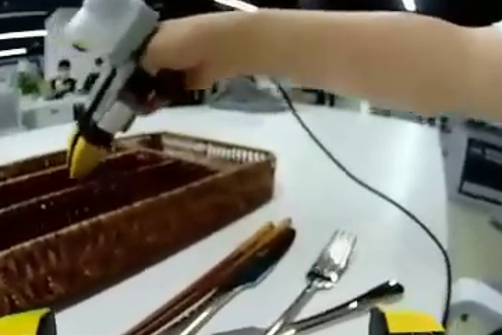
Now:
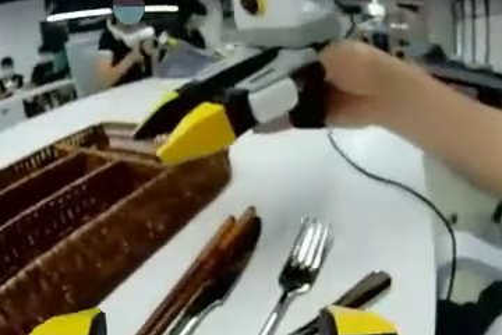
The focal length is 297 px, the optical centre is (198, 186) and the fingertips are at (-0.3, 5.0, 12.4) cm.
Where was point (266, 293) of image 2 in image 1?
[293, 284]
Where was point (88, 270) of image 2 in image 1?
[141, 237]
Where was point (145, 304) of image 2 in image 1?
[186, 276]
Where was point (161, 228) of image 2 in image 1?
[208, 221]
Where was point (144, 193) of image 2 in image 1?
[202, 186]
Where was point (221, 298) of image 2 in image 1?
[253, 281]
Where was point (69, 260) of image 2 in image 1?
[128, 223]
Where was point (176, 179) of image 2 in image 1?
[230, 183]
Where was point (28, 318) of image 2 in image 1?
[76, 267]
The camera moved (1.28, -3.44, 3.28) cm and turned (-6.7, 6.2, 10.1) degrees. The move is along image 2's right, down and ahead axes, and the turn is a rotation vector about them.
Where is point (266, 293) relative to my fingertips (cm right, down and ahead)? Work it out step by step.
Match in image 1: (293, 284)
Lens distortion: noticeable, but triangulation still works here
Corrected for the turn = (293, 284) rotated by (6.7, -6.2, -10.1) degrees = (268, 230)
Disparity in y = 230 - 293 = -63 px
Pixels from centre = 230 - 186 = 44 px
Depth = (focal length * move down - pixels from centre * move ahead) / disparity = (297 * (-3.44) - 44 * 3.28) / (-63) = (-1021.68 - 144.32) / (-63) = -1166 / (-63) = 18.5 cm
Right of the camera ~ 4.5 cm
Down from the camera ~ 7.1 cm
From the fingertips = (right, down, depth) - fingertips = (4.5, 7.1, 18.5) - (-0.3, 5.0, 12.4) = (4.8, 2.1, 6.1) cm
Between the fingers? no
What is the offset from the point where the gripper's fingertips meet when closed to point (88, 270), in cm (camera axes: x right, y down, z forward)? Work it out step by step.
Match in image 1: (141, 237)
Lens distortion: too large to triangulate
Estimated depth ~ 19.0 cm
Right of the camera ~ -7.6 cm
Down from the camera ~ 5.8 cm
From the fingertips = (right, down, depth) - fingertips = (-7.6, 5.8, 19.0) - (-0.3, 5.0, 12.4) = (-7.3, 0.8, 6.6) cm
Between the fingers? no
